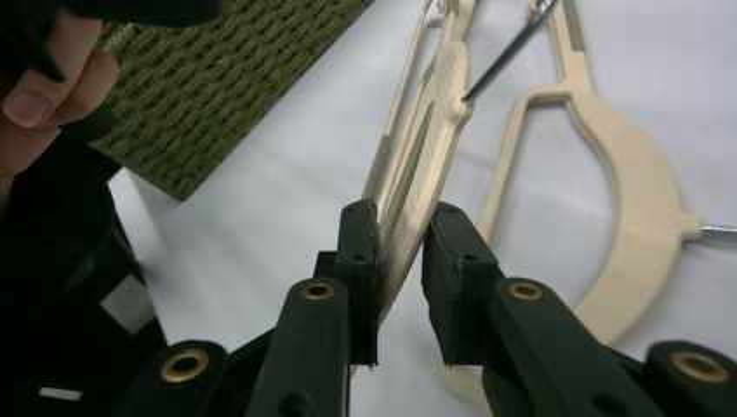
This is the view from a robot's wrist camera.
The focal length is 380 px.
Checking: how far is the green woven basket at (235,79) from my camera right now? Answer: approximately 319 mm
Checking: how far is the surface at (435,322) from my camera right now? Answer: approximately 90 mm
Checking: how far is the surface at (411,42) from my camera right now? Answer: approximately 297 mm
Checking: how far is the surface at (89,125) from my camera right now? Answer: approximately 210 mm
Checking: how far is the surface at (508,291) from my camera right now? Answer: approximately 73 mm
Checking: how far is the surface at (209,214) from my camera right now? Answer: approximately 303 mm
